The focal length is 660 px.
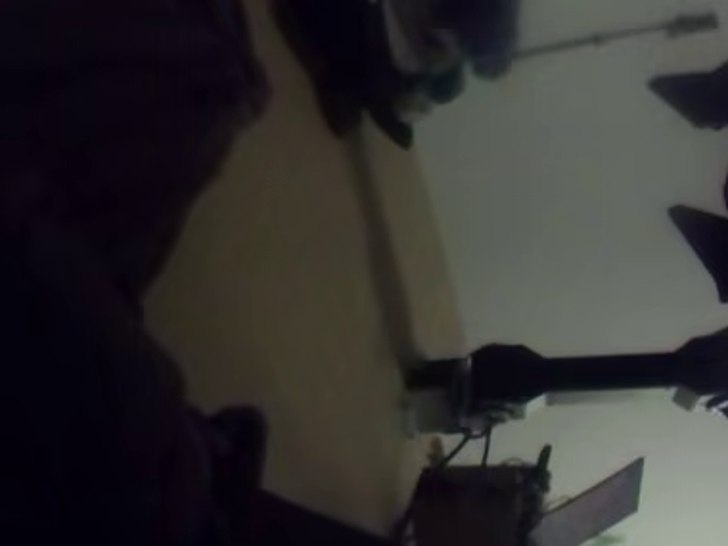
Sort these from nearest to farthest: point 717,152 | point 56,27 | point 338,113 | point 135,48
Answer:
1. point 56,27
2. point 135,48
3. point 338,113
4. point 717,152

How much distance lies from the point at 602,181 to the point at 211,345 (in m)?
1.335

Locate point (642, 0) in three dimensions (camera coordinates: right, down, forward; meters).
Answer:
(0.698, -0.621, 1.374)

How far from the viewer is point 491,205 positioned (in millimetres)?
1647

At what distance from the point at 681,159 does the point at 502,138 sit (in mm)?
448

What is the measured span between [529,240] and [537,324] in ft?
0.817

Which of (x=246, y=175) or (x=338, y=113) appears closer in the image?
(x=246, y=175)

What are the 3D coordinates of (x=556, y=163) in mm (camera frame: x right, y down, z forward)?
(474, -258, 1538)

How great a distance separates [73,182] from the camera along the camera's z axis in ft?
0.793

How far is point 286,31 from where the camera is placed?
590 mm

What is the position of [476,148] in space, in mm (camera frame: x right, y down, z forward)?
(282, -297, 1581)

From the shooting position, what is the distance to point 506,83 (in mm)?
1477

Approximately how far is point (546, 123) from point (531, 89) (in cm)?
8.7

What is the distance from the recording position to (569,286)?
1.683 meters

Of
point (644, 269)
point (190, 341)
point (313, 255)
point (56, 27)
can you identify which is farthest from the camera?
point (644, 269)

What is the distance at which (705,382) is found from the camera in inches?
23.19

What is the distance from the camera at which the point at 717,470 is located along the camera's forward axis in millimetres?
1888

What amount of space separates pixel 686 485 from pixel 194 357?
6.804 ft

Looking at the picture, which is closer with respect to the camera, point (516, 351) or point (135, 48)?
point (135, 48)

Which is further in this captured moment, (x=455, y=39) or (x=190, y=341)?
(x=455, y=39)

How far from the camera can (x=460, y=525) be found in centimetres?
110.7

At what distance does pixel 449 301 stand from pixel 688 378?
1.376 ft

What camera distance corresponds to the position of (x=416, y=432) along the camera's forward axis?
0.739 meters
